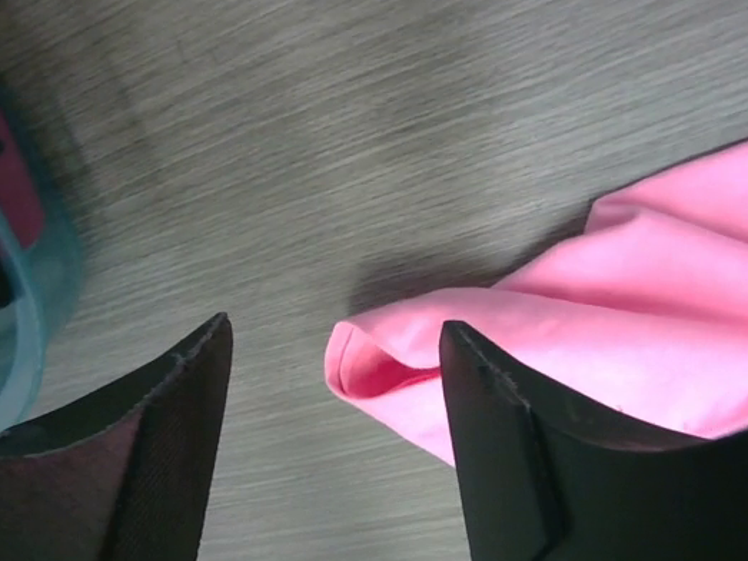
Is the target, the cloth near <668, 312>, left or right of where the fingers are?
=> Right
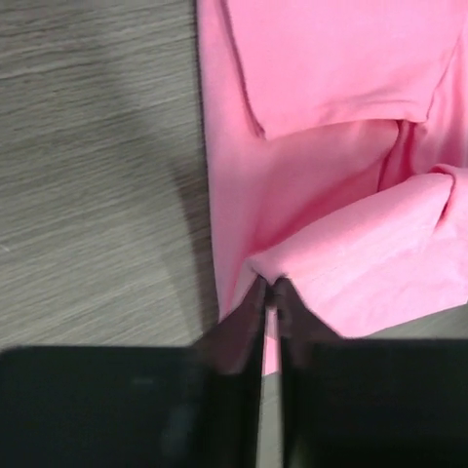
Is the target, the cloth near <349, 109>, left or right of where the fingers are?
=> Right
